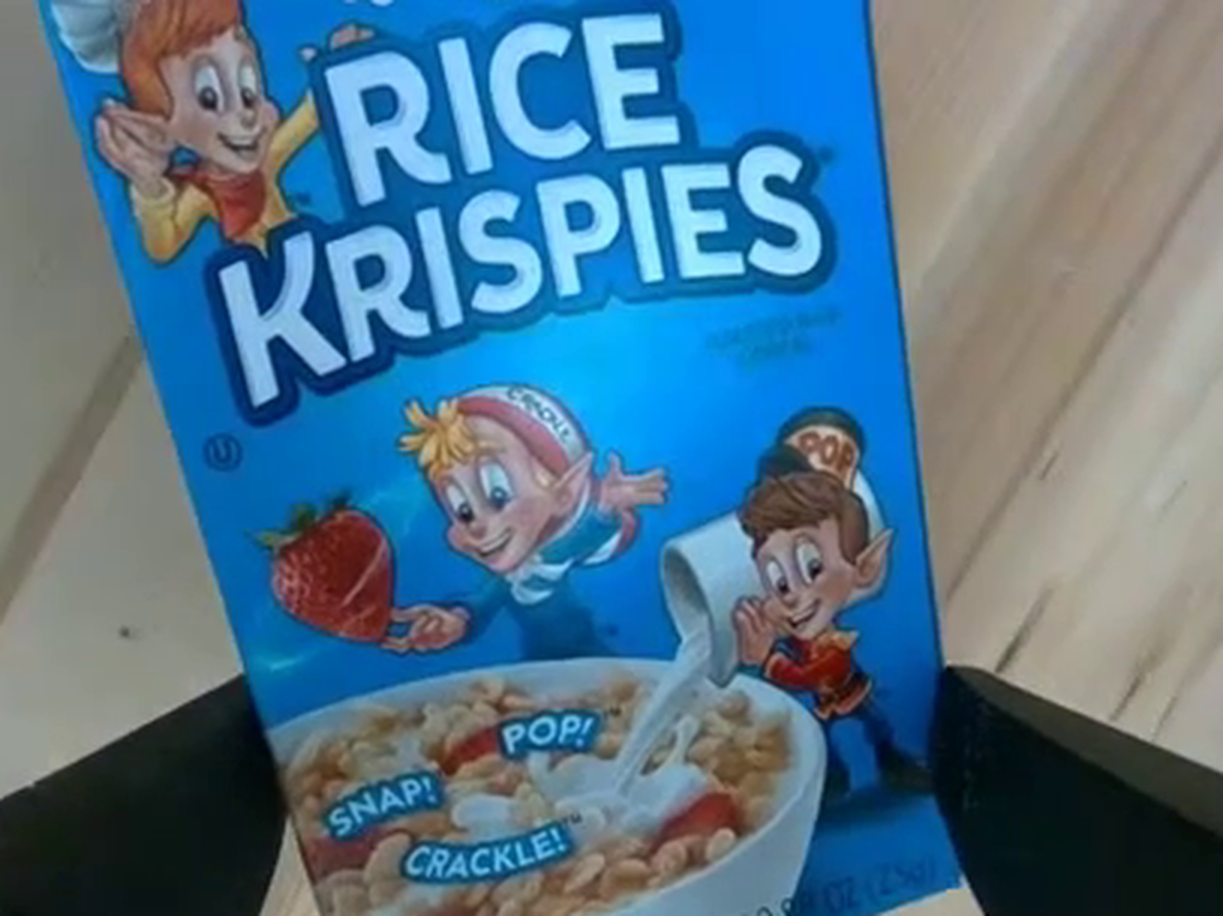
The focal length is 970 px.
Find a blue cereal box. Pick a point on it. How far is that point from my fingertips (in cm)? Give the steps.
Where the fingertips would meet: pixel (619, 711), depth ≈ 10.9 cm
Blue cereal box: pixel (497, 220), depth ≈ 8.2 cm
Ahead = object depth - fingertip depth = 8.2 - 10.9 = -2.7 cm
Right of the fingertips ≈ -1.3 cm
Down from the fingertips ≈ -4.6 cm
Straight-line distance = √(ahead² + right² + down²) = √((-2.7)² + (-1.3)² + (-4.6)²) = 5.5 cm
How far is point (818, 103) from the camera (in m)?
0.09
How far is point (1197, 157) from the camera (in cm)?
14.3
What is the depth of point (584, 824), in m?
0.09
